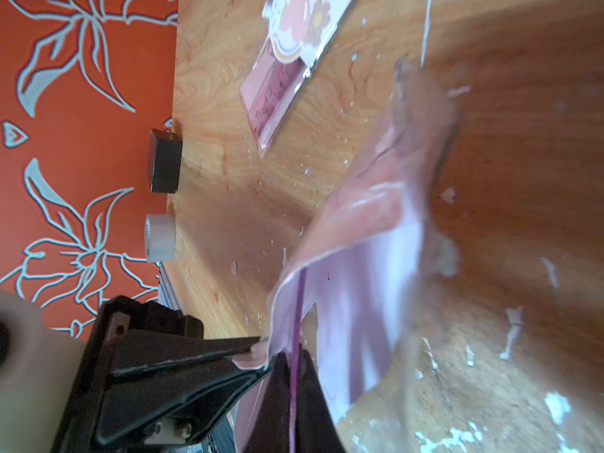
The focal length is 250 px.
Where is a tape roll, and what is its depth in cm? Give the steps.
Pixel: (159, 237)
Edges: (160, 214), (160, 262)
Apparent size = 262 − 214 = 48 px
Actual size ≈ 9.5 cm
Depth = focal length × actual size ÷ apparent size = 250 × 9.5 ÷ 48 = 49.5 cm
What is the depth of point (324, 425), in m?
0.063
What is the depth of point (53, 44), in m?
0.456
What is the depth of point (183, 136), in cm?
47.9
